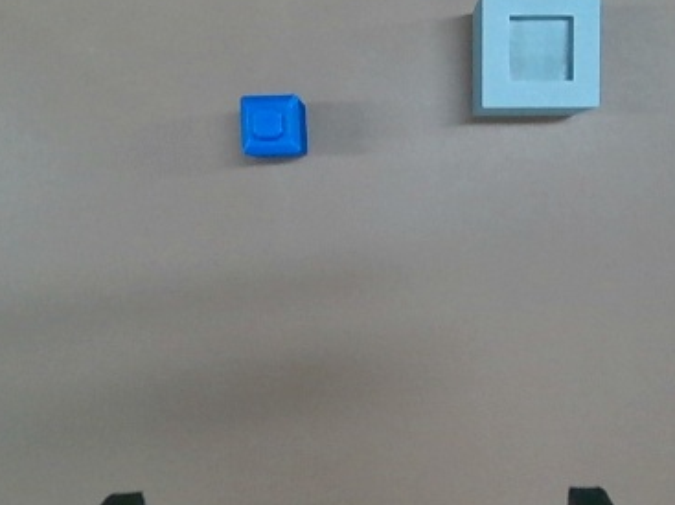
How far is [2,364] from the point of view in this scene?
67.5cm

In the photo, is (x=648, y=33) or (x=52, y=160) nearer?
(x=648, y=33)

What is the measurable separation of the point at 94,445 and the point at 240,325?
17.7 centimetres

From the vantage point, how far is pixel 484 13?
53.0 centimetres

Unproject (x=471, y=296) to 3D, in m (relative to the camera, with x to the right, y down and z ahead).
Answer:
(0.121, 0.040, 0.630)

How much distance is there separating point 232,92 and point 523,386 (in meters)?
0.37

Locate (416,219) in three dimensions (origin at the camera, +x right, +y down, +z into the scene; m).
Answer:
(0.071, -0.029, 0.627)

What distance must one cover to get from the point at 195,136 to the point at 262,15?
12.0 cm

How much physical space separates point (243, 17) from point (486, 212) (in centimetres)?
27.1

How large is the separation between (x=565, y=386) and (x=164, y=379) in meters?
0.36

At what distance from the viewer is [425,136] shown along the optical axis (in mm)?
618

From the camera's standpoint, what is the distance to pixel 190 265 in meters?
0.65

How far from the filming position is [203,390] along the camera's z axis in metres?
0.66

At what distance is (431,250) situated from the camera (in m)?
0.63

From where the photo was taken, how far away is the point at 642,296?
2.021ft

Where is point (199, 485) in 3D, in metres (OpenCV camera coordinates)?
(-0.126, 0.216, 0.672)

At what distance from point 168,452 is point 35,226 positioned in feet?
0.78

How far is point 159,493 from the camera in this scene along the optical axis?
676 mm

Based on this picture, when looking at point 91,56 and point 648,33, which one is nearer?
point 648,33

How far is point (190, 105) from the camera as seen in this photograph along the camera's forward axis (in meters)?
0.63
